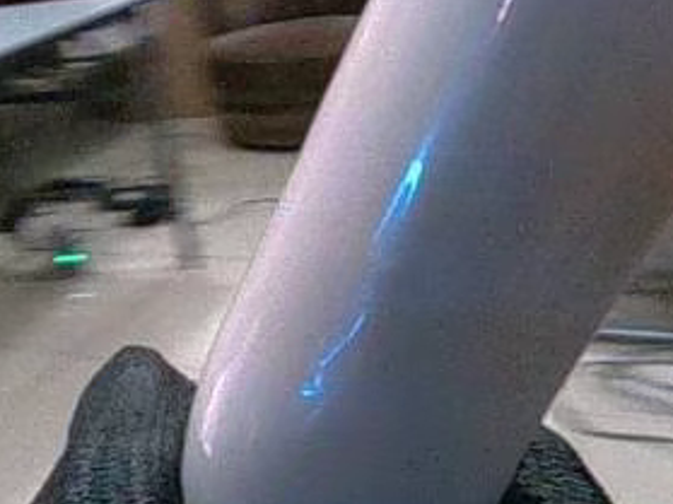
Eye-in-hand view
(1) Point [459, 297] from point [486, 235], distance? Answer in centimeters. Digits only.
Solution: 0.4
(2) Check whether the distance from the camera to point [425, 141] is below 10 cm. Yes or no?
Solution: yes
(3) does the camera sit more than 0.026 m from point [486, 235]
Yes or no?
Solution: yes
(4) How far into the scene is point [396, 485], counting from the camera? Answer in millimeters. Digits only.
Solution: 64
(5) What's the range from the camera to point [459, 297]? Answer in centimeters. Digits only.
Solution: 6.5
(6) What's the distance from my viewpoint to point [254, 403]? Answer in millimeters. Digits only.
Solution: 70
